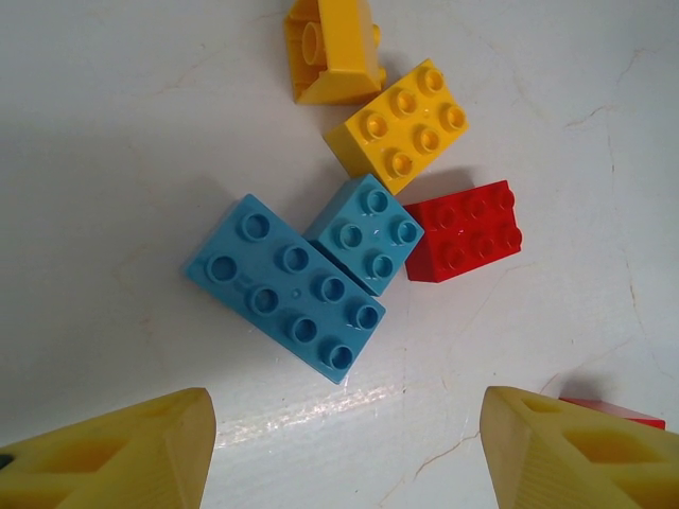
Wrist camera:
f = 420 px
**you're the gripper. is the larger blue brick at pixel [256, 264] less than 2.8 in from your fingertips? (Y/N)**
Y.

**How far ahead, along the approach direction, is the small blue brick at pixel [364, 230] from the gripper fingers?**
Estimated 66 mm.

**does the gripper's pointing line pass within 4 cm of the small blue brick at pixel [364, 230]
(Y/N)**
Y.

